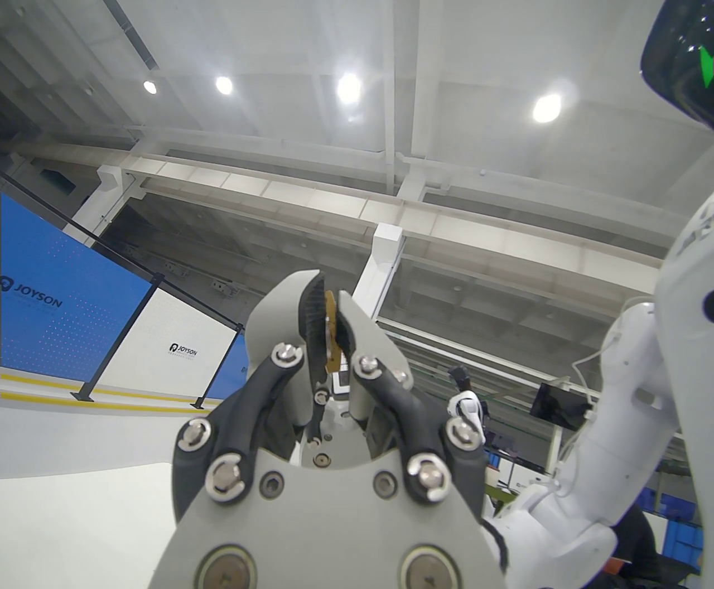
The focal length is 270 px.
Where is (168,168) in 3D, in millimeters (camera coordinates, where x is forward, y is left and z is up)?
(9485, 6177, 4724)

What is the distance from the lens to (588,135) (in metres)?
5.269

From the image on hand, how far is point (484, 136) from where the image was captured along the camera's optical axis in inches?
244.58

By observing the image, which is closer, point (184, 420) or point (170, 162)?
point (184, 420)

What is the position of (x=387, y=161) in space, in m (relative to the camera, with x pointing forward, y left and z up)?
(7.565, -1.448, 3.905)

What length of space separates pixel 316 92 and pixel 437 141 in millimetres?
3416

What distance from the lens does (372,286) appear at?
24.027 ft

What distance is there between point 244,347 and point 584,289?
806.2 cm

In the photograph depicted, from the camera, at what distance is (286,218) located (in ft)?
28.514

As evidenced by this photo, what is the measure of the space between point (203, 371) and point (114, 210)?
1044.1cm

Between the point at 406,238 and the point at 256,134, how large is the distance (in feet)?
19.772

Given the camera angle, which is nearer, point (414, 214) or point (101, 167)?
point (414, 214)

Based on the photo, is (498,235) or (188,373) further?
(498,235)

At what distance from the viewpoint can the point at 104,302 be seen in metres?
1.930

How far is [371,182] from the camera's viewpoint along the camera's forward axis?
28.471ft

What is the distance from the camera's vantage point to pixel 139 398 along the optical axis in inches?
97.45

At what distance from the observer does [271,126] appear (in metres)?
8.173

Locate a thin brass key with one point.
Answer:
[332, 334]
